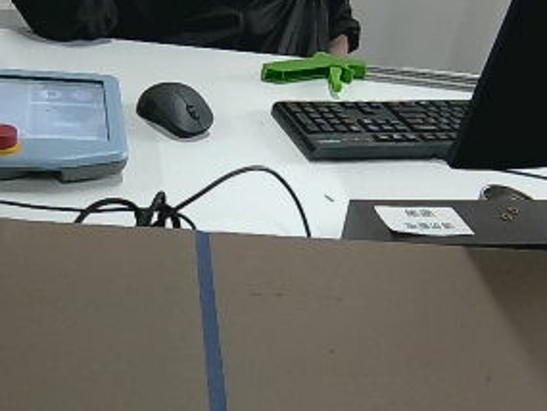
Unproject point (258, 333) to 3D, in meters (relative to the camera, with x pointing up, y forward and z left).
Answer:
(-0.081, 0.559, 0.010)

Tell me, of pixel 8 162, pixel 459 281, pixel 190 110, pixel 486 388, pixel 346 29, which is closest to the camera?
pixel 486 388

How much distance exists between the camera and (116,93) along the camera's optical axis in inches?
40.34

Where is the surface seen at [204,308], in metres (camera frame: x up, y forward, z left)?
(-0.067, 0.574, 0.045)

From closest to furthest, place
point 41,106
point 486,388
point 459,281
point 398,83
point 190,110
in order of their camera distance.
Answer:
1. point 486,388
2. point 459,281
3. point 41,106
4. point 190,110
5. point 398,83

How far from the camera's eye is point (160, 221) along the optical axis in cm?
72.3

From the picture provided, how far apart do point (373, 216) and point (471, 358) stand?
24.0cm

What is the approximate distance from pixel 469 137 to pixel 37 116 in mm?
476

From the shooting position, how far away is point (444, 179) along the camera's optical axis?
1040 millimetres

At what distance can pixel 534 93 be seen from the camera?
719 millimetres

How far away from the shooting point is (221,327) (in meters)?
0.559

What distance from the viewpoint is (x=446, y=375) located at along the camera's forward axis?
553mm

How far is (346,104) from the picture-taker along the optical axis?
1149 mm

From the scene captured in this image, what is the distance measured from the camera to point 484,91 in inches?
27.54

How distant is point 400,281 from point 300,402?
16.1 centimetres

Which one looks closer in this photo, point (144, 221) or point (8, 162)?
point (144, 221)

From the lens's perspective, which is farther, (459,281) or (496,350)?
(459,281)

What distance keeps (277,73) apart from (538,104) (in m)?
0.554

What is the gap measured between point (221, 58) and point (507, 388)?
82.8 cm

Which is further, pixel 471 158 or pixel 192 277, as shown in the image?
pixel 471 158

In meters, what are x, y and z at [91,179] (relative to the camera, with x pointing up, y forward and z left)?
(0.026, 0.902, 0.186)

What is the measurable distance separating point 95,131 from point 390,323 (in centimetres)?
46.8

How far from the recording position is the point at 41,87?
1020 mm
